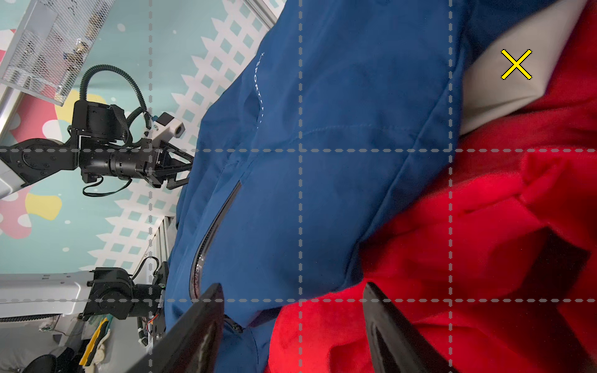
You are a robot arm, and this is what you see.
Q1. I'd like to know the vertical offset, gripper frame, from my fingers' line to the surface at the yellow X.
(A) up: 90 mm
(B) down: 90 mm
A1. A

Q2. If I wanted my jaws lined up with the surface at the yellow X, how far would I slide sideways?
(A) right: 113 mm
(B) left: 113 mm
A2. A

